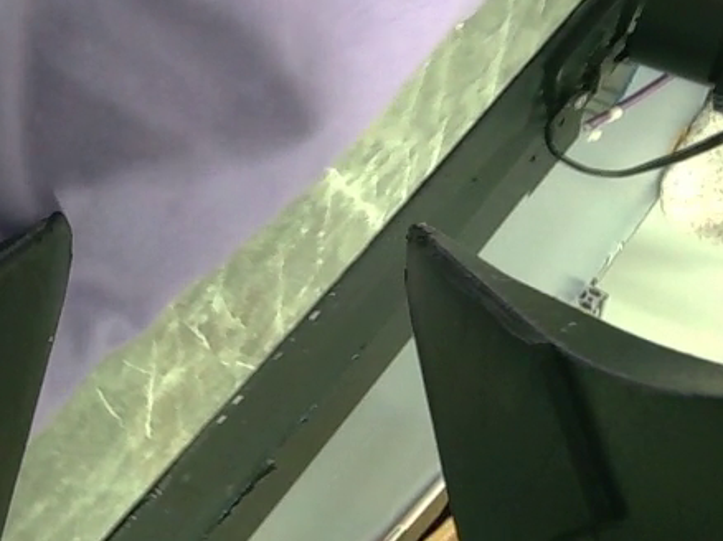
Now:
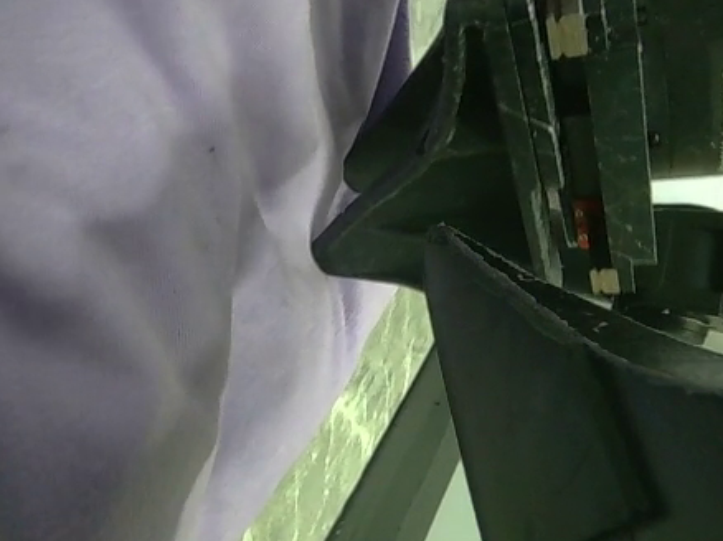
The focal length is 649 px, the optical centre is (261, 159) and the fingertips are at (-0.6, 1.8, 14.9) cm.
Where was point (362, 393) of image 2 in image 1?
[371, 171]
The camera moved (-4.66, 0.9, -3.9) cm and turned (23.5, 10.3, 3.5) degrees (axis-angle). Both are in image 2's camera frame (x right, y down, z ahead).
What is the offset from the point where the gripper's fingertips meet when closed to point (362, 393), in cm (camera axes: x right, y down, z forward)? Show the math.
Match in image 1: (371, 171)
Lens distortion: small
Corrected for the turn = (371, 171) rotated by (-23.5, -10.3, -3.5) degrees = (266, 450)
Disparity in x = 266 - 362 = -96 px
Pixels from centre = 266 - 261 = 5 px
Depth = (focal length * move right - pixels from centre * move ahead) / disparity = (649 * (-4.66) - 5 * (-3.9)) / (-96) = (-3024.34 - (-19.5)) / (-96) = -3004.84 / (-96) = 31.3 cm
Right of the camera = (x - centre x) * depth / focal length = (362 - 261) * 31.3 / 649 = 4.9 cm
Down from the camera = (y - centre y) * depth / focal length = (393 - 159) * 31.3 / 649 = 11.3 cm
Offset = (right, down, depth) - fingertips = (4.9, 11.3, 31.3) - (-0.6, 1.8, 14.9) = (5.5, 9.5, 16.4) cm
Between the fingers? no
